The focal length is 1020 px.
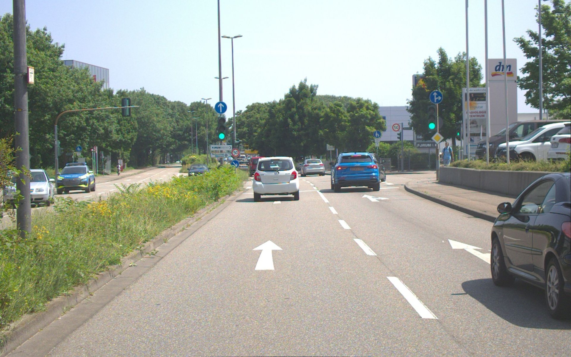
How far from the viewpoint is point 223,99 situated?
48.7 m

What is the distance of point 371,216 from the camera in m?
26.2

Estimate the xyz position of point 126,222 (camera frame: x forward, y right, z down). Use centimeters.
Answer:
(1531, -235, 71)

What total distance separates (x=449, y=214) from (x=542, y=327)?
17.5 metres

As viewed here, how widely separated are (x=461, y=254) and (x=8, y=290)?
9.26m

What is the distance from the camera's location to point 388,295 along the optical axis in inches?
444

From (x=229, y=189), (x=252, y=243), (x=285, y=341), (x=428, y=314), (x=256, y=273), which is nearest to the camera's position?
(x=285, y=341)

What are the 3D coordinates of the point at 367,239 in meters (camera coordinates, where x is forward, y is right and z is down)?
(18.68, 1.54, 1.17)

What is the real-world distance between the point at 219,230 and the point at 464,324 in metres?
12.2

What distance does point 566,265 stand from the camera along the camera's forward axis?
30.7ft

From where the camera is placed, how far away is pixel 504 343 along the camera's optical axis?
27.6 ft

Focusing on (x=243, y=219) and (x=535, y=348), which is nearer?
(x=535, y=348)

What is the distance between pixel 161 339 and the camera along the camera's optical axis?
8608 mm

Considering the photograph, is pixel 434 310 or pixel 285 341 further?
pixel 434 310

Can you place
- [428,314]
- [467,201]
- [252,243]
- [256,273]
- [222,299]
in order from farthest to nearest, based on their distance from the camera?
[467,201] → [252,243] → [256,273] → [222,299] → [428,314]

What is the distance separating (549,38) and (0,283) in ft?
128

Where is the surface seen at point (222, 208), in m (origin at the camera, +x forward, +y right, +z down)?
(30.33, -1.84, 0.99)

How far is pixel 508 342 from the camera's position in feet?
28.0

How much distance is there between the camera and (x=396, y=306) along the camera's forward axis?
1047cm

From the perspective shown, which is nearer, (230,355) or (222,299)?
(230,355)

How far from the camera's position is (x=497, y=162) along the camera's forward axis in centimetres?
3788

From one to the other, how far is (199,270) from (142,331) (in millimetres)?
4734

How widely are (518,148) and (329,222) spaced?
13.6 m
